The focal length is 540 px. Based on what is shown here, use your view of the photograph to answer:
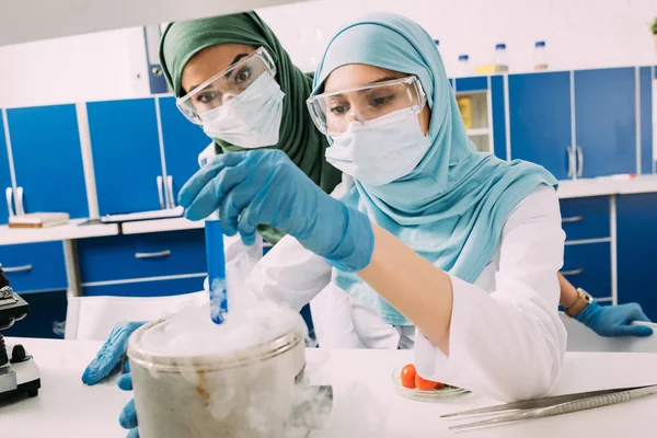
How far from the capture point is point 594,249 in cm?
318

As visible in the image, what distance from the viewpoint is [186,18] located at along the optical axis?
485 mm

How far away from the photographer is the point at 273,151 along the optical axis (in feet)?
1.95

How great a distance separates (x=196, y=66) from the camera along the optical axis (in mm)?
1506

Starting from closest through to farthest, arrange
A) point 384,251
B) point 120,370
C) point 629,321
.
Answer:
point 384,251, point 120,370, point 629,321

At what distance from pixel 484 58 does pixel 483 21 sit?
0.24 m

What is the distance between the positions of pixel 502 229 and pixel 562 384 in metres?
0.42

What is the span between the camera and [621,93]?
3.33 m

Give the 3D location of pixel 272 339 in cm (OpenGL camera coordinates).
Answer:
(-5, -11, -51)

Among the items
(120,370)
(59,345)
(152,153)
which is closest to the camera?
(120,370)

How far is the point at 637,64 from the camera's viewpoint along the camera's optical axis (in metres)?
3.55

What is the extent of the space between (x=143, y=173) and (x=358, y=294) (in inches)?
87.8

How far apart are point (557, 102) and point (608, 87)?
0.33 metres

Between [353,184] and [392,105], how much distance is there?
0.38m

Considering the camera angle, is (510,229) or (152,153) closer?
(510,229)

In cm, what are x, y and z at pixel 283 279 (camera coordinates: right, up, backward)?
(-11, -15, -137)

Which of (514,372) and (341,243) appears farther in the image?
(514,372)

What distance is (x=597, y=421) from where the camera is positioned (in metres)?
0.67

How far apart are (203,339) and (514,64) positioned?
11.9 ft

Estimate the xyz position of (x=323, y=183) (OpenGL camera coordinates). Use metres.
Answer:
(-0.02, 0.11, -1.68)

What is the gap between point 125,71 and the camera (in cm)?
366

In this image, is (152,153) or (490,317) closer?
(490,317)

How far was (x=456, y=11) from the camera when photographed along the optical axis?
3.62 meters
